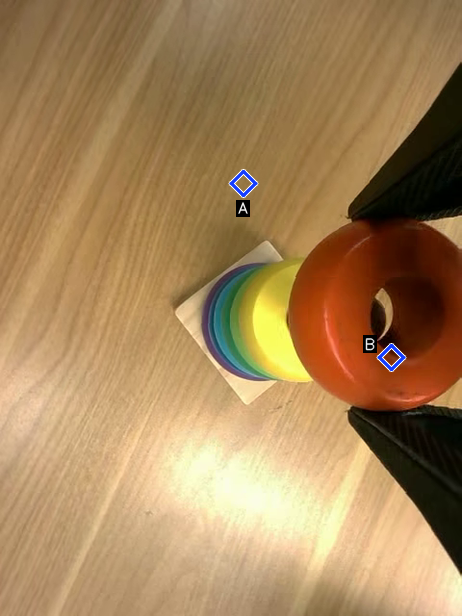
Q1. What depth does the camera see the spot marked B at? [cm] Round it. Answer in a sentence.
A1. The camera is 9 cm from the spot marked B.

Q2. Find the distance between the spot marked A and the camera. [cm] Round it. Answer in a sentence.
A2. That's 28 cm.

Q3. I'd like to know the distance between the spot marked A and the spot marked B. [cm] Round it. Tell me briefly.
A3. Looks like 23 cm.

